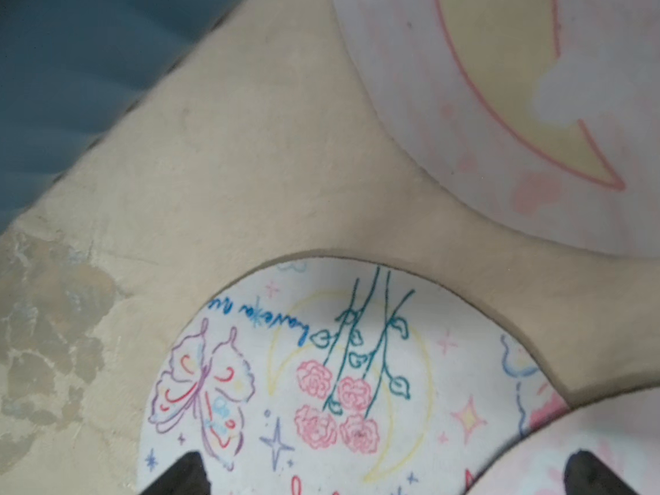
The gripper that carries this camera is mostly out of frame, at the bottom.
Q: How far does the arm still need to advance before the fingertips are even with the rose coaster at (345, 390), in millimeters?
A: 36 mm
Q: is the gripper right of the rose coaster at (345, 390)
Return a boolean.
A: True
